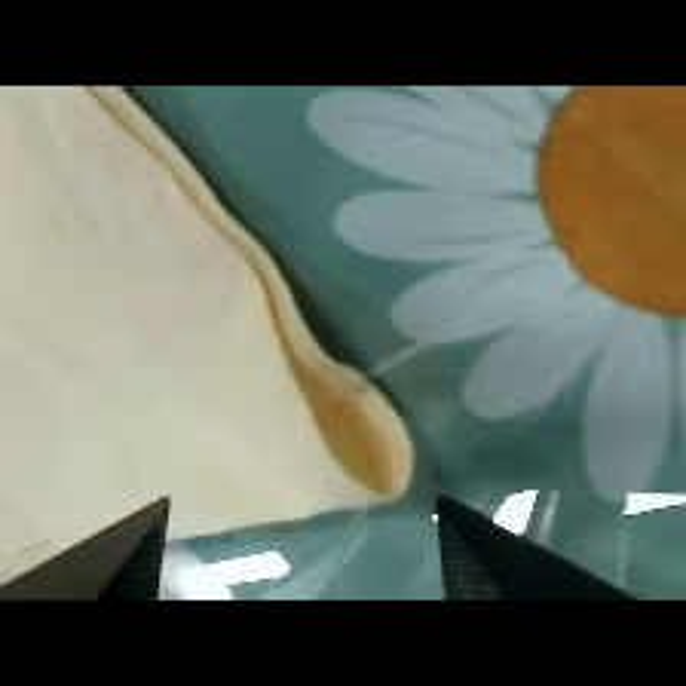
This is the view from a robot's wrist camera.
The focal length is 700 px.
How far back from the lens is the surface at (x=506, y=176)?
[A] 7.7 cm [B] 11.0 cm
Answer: B
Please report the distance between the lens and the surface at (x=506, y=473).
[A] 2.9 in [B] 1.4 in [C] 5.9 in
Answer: C
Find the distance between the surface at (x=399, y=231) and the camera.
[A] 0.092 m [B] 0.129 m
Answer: B
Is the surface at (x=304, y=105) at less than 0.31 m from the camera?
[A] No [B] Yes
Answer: B
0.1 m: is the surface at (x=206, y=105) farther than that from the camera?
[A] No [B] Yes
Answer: B
